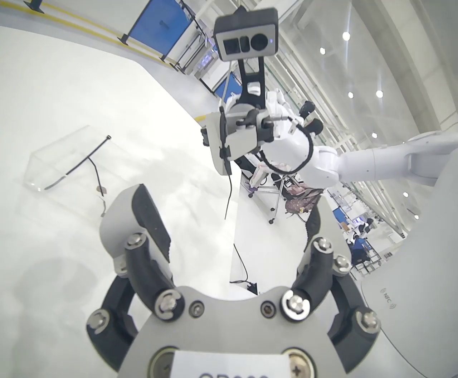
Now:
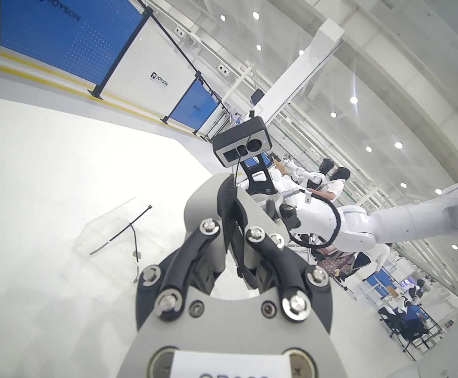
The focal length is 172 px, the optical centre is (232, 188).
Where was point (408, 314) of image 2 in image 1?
[355, 244]
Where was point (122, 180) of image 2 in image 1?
[72, 107]
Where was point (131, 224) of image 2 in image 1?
[89, 157]
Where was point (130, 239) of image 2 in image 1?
[90, 173]
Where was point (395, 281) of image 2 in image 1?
[349, 218]
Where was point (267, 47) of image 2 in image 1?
out of view
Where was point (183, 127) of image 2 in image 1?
[148, 51]
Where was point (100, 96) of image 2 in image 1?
[40, 9]
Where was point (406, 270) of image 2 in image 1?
[359, 210]
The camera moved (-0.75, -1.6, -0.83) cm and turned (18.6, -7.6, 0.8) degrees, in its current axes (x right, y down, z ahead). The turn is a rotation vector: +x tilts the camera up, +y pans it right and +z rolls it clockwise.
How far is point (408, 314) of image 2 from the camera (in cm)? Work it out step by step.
Same point in image 1: (355, 244)
Lens distortion: too large to triangulate
Estimated depth ≈ 300.3 cm
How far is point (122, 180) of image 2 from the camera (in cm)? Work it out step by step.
Same point in image 1: (72, 107)
Lens distortion: too large to triangulate
Estimated depth ≈ 33.3 cm
